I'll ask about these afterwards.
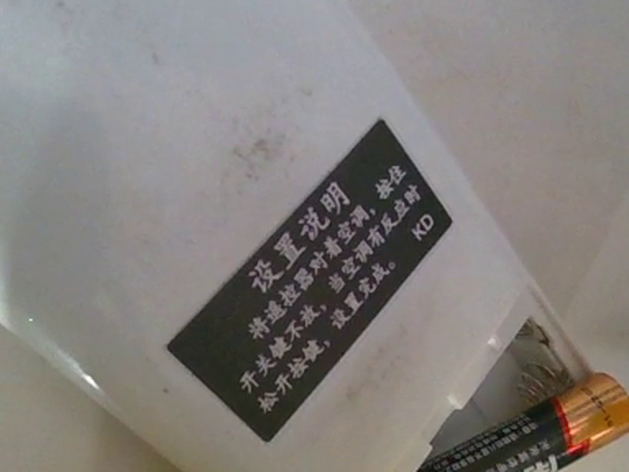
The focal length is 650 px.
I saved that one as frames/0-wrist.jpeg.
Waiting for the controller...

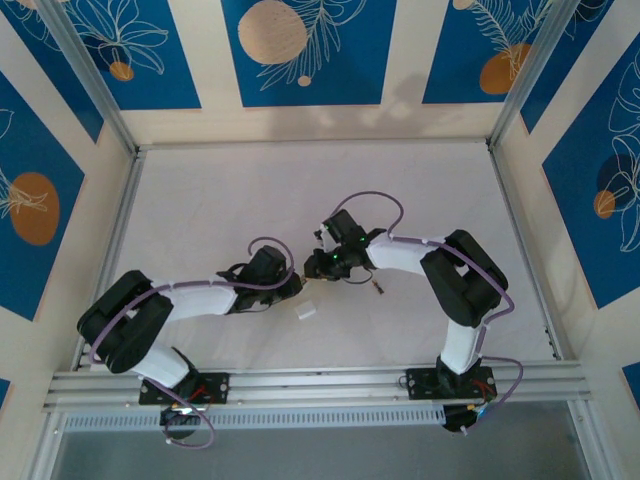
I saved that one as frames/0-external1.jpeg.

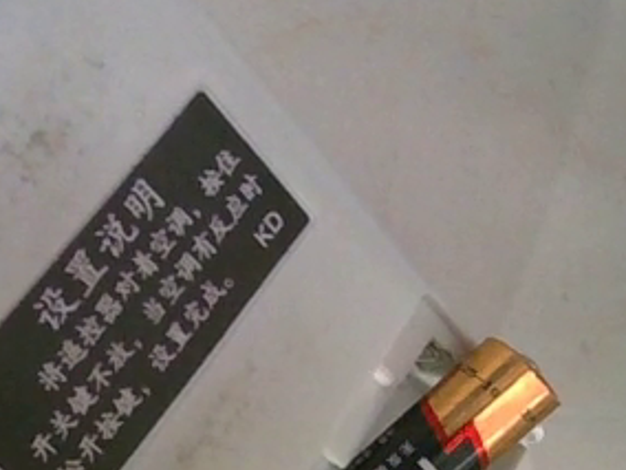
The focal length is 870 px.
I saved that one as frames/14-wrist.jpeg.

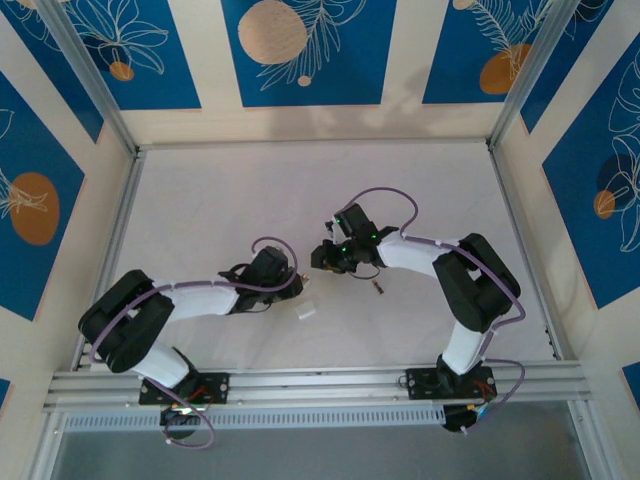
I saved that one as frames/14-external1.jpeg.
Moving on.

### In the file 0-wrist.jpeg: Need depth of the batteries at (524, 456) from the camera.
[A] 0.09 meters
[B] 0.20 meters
A

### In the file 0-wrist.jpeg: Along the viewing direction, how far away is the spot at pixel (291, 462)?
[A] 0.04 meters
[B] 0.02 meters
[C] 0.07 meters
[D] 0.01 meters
C

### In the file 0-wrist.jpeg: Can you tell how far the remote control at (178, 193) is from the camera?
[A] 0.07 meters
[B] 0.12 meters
A

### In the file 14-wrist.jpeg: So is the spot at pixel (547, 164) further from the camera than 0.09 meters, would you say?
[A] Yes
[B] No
A

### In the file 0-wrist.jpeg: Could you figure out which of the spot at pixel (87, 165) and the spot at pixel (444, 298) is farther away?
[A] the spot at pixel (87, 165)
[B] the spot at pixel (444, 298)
B

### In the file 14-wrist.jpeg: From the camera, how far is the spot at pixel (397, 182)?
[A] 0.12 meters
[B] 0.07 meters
A

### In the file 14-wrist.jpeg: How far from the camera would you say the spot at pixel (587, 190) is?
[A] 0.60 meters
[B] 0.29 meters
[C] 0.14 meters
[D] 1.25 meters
C

